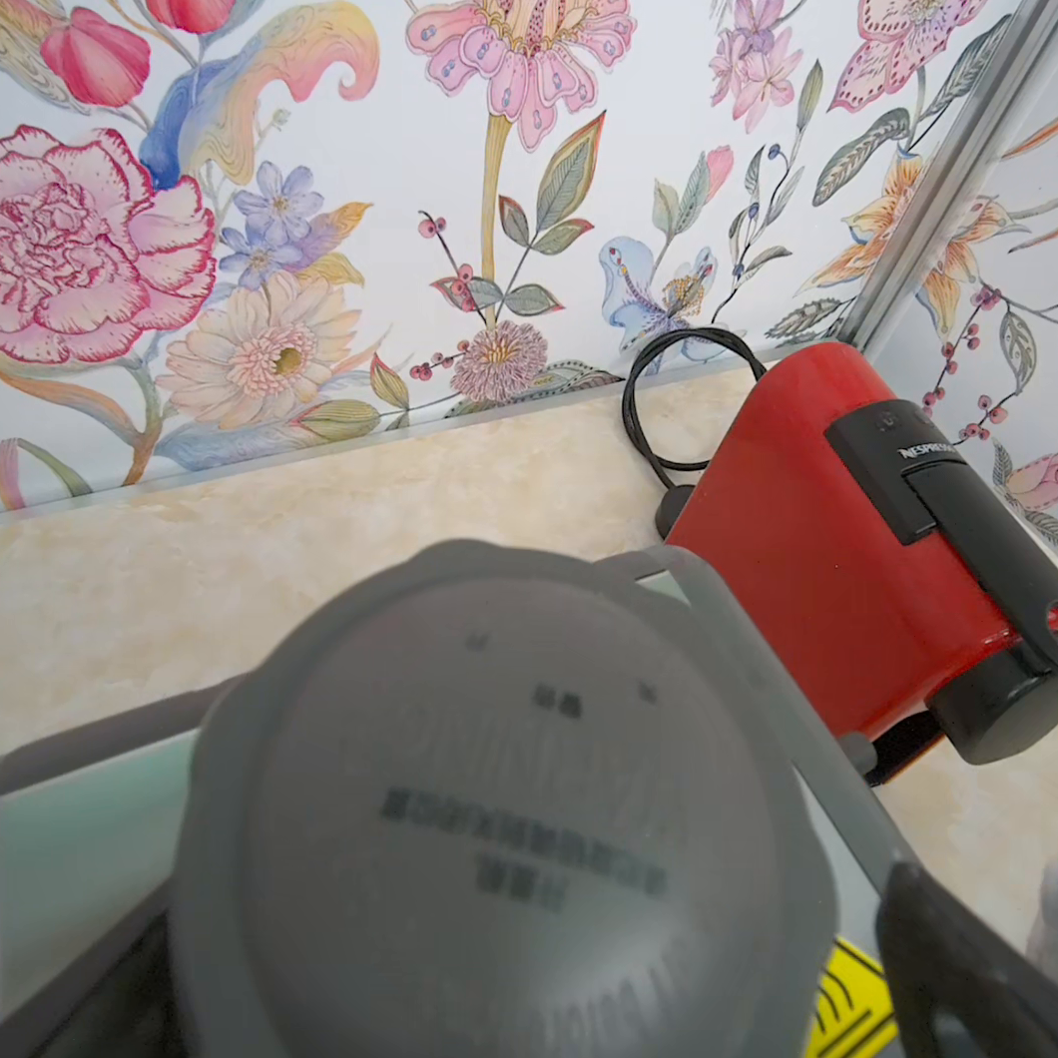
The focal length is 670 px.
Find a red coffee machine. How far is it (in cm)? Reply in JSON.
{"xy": [911, 605], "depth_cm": 29.5}
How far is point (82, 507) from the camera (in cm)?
46.0
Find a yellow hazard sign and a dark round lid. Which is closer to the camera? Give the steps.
Yellow hazard sign: at (857, 1029), depth: about 10.4 cm
Dark round lid: at (505, 900), depth: about 5.9 cm
Comparison: 5.9 < 10.4
Closer: dark round lid
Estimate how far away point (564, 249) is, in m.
0.529
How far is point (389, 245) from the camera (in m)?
0.456
